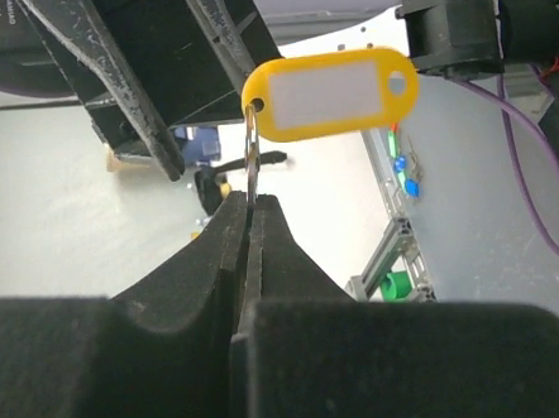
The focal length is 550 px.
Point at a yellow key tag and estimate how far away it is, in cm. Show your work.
Pixel: (330, 94)
Opposite edges: (243, 105), (418, 83)
Size in the image = √((418 − 243)² + (105 − 83)²) = 176 px
Actual size ≈ 4.6 cm
Depth = focal length × actual size ÷ size in the image = 550 × 4.6 ÷ 176 = 14.4 cm
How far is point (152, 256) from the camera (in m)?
2.865
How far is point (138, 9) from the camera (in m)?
0.194
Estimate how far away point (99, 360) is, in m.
0.034
